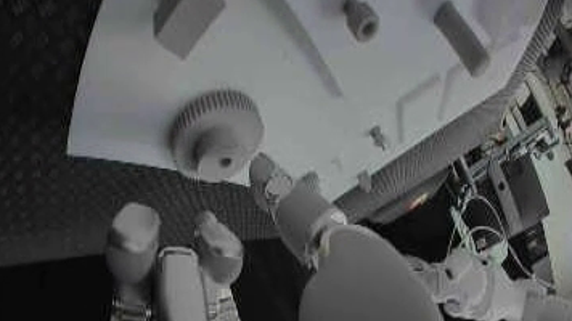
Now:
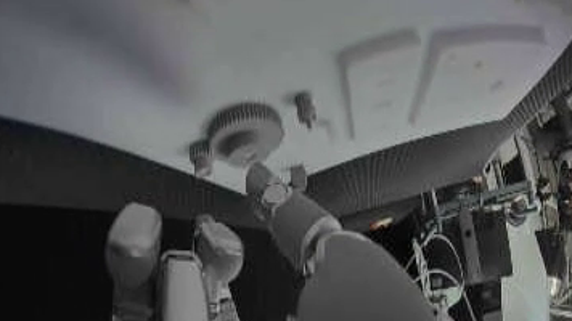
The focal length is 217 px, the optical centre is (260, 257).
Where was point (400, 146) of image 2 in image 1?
[428, 138]
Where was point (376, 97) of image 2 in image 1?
[411, 120]
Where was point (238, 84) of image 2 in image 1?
[336, 138]
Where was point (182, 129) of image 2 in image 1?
[296, 171]
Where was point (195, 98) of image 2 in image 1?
[310, 151]
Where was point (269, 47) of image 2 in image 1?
[356, 115]
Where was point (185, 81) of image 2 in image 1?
[309, 142]
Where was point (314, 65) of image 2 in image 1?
[377, 116]
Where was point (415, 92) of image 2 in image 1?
[434, 107]
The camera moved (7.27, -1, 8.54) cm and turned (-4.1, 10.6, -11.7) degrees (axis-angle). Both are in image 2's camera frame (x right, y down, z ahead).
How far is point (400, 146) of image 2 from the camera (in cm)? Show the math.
Match in image 1: (428, 138)
Lens distortion: too large to triangulate
Depth: about 24.7 cm
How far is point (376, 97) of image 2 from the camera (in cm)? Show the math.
Match in image 1: (411, 120)
Lens distortion: too large to triangulate
Depth: about 13.5 cm
